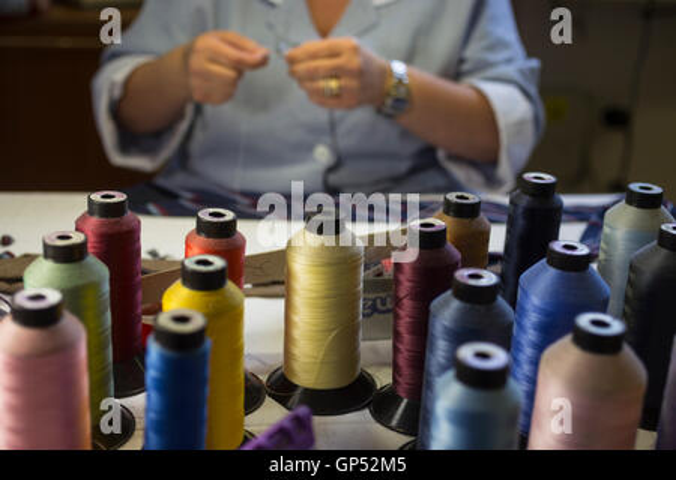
the navy blue thread spool at (552,311) real width (centimeters) ... 6.9
width of the pink thread spool at (589,389) in scene (centimeters) ... 7.6
farther of the wound thread at (120,264) and the pink thread spool at (589,389) ... wound thread
the light green thread spool at (80,303) width, estimated (centimeters) ... 6.5
distance from camera to the light green thread spool at (80,303) (centimeters) ... 98.5
the light green thread spool at (80,303) length estimate (centimeters) ... 15.8
